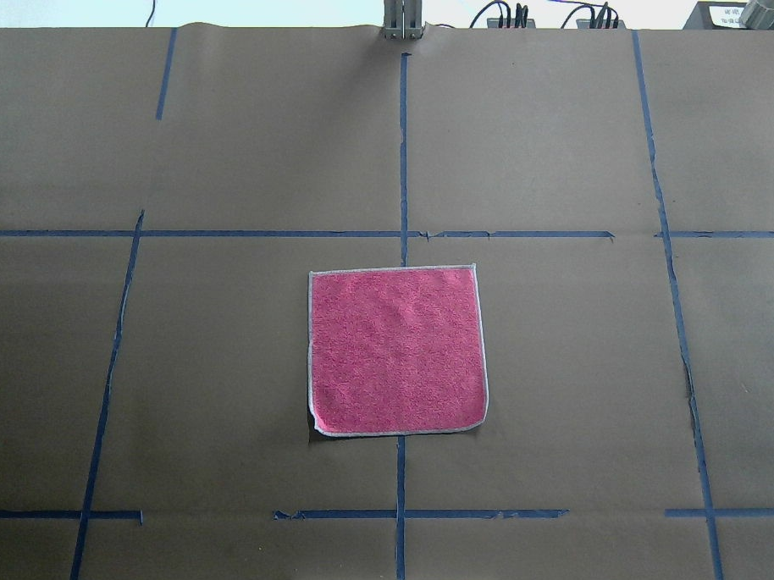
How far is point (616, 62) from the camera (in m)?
1.020
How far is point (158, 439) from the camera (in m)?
0.787
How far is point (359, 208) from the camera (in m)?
0.914
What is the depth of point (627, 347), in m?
0.837
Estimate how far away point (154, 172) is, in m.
0.931
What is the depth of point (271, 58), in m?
1.017
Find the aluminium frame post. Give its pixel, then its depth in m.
(402, 19), 0.992 m
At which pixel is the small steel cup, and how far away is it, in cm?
(756, 14), 107.7 cm
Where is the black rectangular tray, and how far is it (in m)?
(705, 15), 1.101 m
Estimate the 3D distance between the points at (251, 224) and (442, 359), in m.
0.356
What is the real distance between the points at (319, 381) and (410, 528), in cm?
22.6
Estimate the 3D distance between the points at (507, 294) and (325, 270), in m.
0.270
